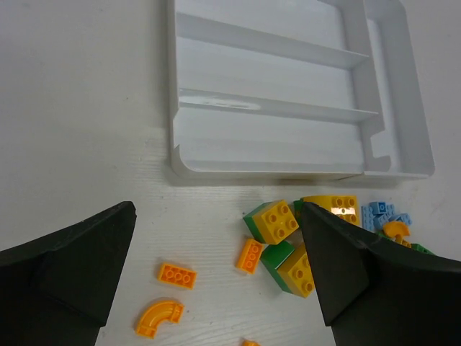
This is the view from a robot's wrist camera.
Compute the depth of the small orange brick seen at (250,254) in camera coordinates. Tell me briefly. Looks like 27.8 cm.
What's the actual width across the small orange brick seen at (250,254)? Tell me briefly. Somewhere near 2.1 cm.
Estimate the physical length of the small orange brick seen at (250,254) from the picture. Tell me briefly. Somewhere around 3.2 cm.
